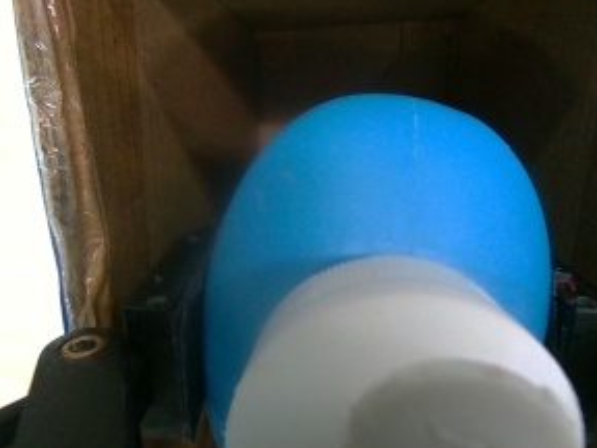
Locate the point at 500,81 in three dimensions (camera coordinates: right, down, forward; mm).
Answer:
(65, -46, 144)

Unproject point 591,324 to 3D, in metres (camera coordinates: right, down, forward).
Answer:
(0.045, 0.015, 0.068)

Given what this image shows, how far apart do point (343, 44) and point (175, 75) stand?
0.14 m

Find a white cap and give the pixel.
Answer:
[405,384]

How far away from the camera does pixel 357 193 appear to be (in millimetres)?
70

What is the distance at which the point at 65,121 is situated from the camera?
0.215 feet

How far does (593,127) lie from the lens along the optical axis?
77 mm

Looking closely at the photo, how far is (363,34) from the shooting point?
0.708 feet

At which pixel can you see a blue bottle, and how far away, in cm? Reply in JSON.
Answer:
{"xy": [384, 229], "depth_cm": 6.8}

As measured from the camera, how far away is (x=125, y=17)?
7.1 cm

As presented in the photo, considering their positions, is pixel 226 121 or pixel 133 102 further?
pixel 226 121

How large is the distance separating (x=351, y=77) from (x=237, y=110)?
7.3 cm

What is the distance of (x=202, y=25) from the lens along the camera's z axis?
0.382ft

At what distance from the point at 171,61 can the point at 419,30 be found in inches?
6.29

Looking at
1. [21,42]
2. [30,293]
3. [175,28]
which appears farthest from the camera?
[30,293]

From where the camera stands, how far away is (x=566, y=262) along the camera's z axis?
85 mm

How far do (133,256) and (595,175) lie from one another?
0.08 meters

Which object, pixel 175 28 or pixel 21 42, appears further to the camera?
pixel 175 28

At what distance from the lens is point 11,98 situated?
0.821 ft
